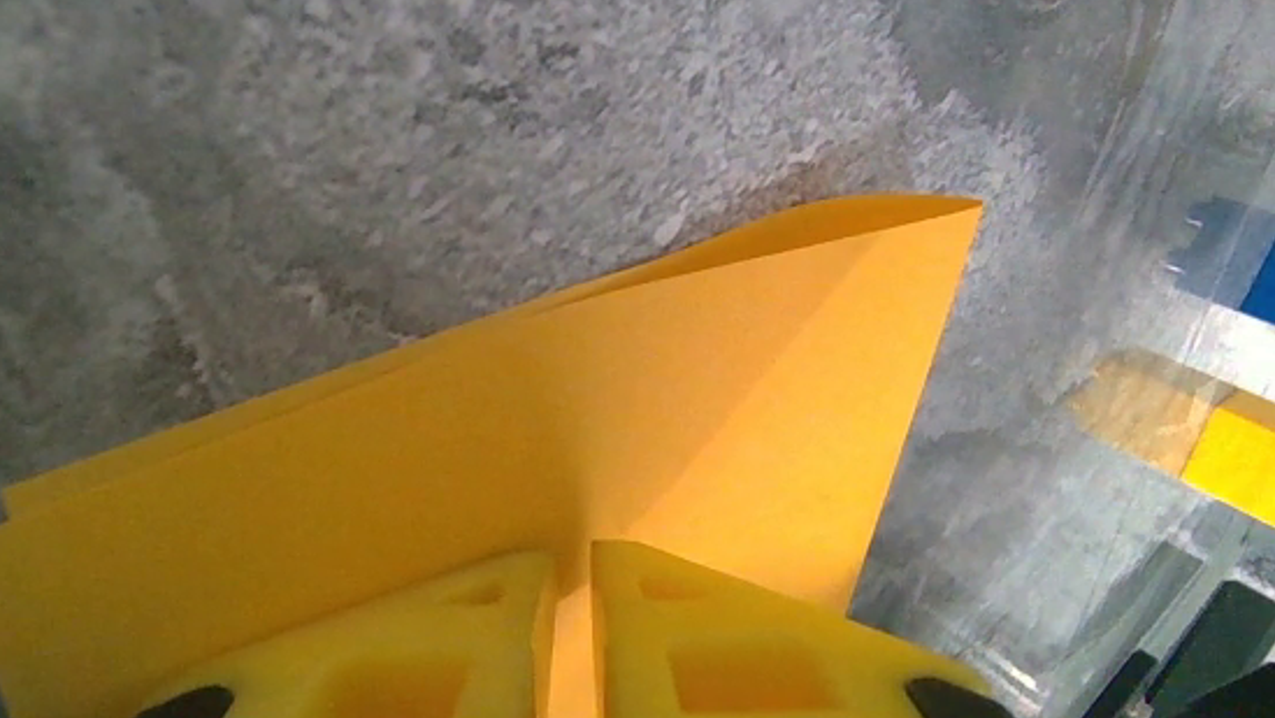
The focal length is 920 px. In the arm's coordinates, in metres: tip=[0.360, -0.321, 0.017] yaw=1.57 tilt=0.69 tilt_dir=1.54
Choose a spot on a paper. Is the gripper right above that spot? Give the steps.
Paper: at (560, 435)
Where the gripper would land: (552, 582)
Error right in the image ≈ -0.002 m
Error up in the image ≈ 0.022 m
Image right, in the arm's axes = (cos(yaw), sin(yaw)) = (cos(1.57), sin(1.57)) = (0.001, 1.000)
Image up, in the arm's axes = (-sin(yaw), cos(yaw)) = (-1.000, 0.001)
Move = error right × image right + error up × image up = -0.002 × (0.001, 1.000) + 0.022 × (-1.000, 0.001) = (-0.022, -0.002) m
New position = tip + move = (0.360, -0.321) + (-0.022, -0.002) = (0.338, -0.323) m
Distance to move = √((-0.022)² + (-0.002)²) = 0.022 m
Lined up (within 0.02 m)? 0.022 ≥ 0.02, so no
